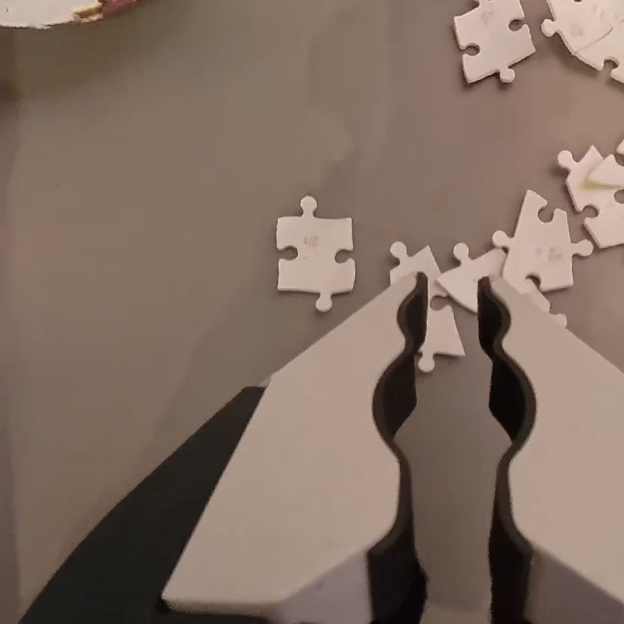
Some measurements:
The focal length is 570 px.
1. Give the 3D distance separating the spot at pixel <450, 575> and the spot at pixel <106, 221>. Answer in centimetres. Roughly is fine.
18 centimetres.
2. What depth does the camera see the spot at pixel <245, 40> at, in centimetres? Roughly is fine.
24 centimetres.
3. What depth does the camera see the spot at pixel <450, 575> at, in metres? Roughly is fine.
0.17 metres.
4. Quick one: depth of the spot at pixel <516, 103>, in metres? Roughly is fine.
0.20 metres.
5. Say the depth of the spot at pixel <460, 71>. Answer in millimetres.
211 millimetres.
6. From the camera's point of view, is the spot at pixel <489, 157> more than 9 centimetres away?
Yes.
